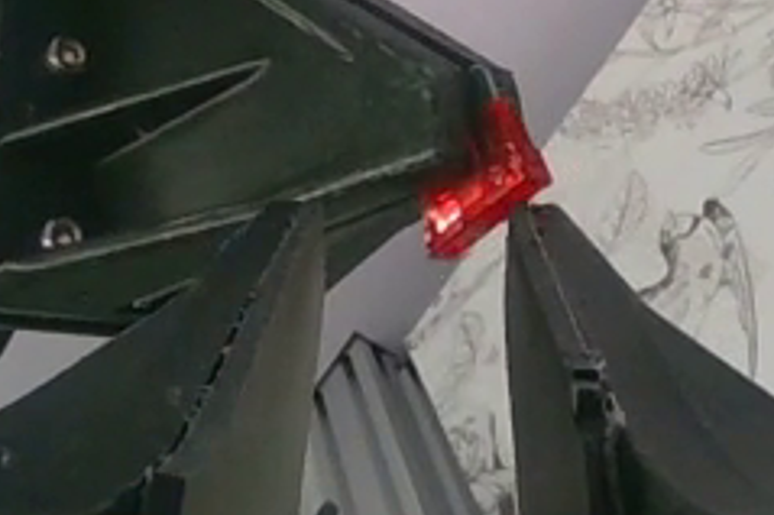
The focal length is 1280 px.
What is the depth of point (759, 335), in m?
0.483
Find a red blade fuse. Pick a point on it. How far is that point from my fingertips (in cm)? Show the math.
Where the fingertips would meet: at (379, 233), depth ≈ 14.9 cm
Red blade fuse: at (464, 208), depth ≈ 14.8 cm
Forward = object depth - fingertip depth = 14.8 - 14.9 = -0.1 cm
Right of the fingertips ≈ 1.0 cm
Down from the fingertips ≈ -0.3 cm
Total distance = √(forward² + right² + down²) = √((-0.1)² + 1.0² + (-0.3)²) = 1.0 cm
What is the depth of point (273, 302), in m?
0.108
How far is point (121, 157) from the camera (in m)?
0.195
